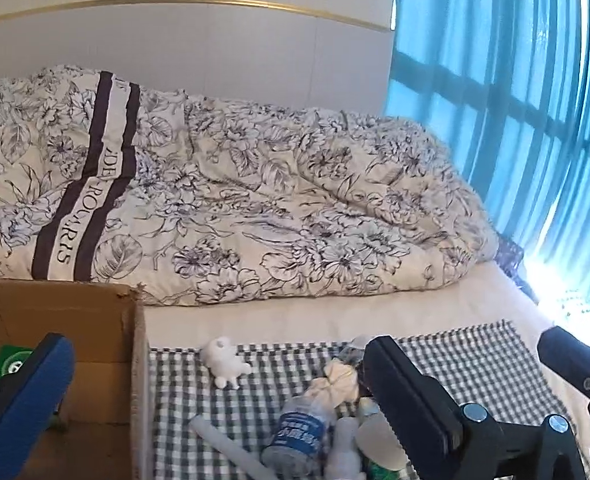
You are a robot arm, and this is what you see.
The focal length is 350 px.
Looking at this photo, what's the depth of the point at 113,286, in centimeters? Around 37.7 centimeters.
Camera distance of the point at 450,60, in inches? I'd say 54.6 inches.
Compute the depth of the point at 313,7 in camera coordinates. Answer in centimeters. I'd say 110.4 centimeters.
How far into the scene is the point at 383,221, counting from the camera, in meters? Close to 0.776 meters.
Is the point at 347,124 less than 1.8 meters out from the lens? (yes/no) Yes.
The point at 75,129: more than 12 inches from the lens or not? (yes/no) Yes.
